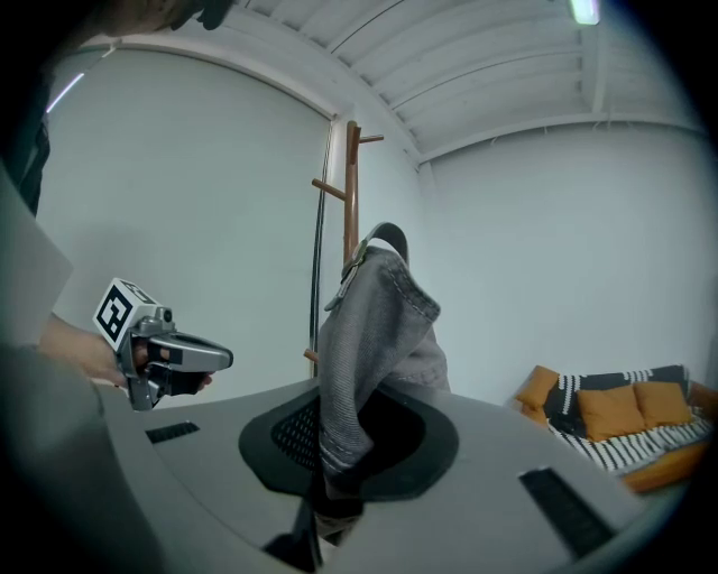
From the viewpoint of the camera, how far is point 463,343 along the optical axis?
121.6 cm

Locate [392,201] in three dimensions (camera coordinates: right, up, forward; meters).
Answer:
(0.217, 0.569, 1.031)

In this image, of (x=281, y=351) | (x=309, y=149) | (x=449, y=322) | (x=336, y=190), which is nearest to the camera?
(x=336, y=190)

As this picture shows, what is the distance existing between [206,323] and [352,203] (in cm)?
66.2

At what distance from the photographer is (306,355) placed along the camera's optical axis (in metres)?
0.309

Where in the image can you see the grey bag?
(376,335)

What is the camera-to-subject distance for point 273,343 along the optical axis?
0.690 m

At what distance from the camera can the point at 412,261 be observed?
1159mm

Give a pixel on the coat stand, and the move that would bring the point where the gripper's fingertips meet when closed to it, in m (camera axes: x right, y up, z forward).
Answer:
(351, 178), offset (-0.010, 0.314, 0.258)

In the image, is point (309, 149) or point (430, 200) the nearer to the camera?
point (309, 149)

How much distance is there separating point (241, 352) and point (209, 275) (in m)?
0.333

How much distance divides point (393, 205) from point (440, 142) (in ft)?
3.437

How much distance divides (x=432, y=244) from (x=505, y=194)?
0.763 metres

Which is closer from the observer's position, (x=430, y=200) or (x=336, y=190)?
(x=336, y=190)

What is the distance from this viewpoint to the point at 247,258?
627mm

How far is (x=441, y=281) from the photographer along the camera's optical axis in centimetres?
138.6

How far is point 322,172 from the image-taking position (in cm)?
90.7

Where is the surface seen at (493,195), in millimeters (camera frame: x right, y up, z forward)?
(1102, 760, 1078)

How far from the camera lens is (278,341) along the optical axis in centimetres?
71.0
